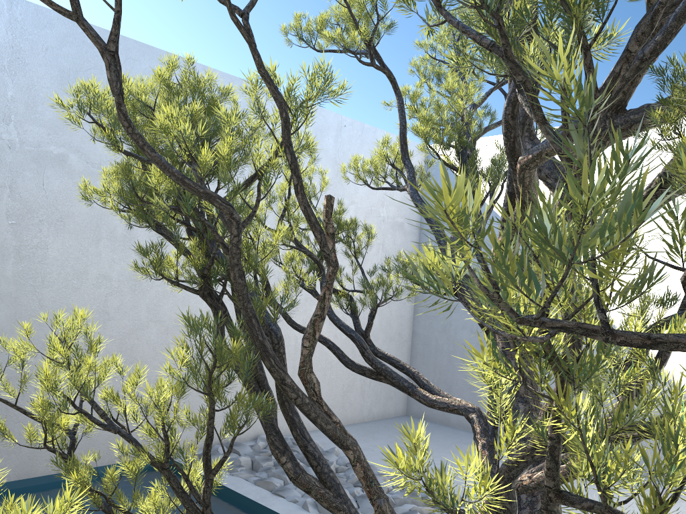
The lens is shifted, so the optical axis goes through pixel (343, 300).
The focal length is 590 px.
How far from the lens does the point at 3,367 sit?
11.1 ft

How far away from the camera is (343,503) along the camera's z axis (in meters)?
1.37

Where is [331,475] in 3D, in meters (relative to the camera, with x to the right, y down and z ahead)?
(-0.03, 0.41, 1.37)

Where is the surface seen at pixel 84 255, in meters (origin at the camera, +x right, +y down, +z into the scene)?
(-1.60, -0.28, 3.66)

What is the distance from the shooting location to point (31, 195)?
3427 mm

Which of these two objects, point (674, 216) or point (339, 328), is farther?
point (339, 328)

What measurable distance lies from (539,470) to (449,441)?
389 centimetres

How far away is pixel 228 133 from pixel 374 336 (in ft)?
15.2

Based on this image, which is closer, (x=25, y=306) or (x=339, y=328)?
(x=339, y=328)

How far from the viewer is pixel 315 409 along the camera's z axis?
108cm

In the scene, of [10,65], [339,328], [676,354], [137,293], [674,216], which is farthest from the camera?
[676,354]

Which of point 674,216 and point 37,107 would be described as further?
point 37,107

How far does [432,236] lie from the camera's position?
5912 mm

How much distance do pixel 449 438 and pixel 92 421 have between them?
14.6 ft

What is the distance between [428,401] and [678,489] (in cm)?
153

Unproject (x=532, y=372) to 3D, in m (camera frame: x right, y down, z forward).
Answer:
(0.57, 0.22, 1.79)

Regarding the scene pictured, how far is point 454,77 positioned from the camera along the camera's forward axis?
249cm

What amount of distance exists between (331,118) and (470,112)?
308cm

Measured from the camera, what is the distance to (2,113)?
10.8 feet

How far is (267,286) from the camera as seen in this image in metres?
1.92

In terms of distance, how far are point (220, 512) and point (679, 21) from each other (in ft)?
10.3

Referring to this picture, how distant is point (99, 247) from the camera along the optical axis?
373 cm

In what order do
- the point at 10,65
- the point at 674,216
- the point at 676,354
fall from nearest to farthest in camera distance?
the point at 674,216 → the point at 10,65 → the point at 676,354
